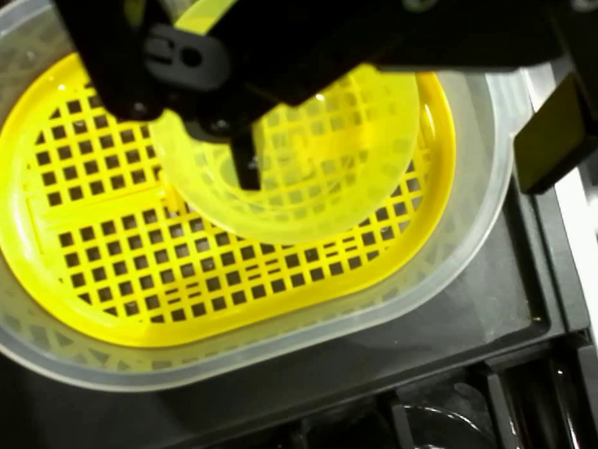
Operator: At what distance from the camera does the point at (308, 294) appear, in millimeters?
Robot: Approximately 270 mm.
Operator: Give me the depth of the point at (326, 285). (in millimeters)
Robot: 270 mm from the camera.
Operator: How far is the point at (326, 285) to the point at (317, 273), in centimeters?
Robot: Approximately 0.8 cm.
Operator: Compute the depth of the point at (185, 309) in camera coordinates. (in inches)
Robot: Approximately 10.4 in.
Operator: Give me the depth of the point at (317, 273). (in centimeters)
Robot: Close to 27.1 cm.
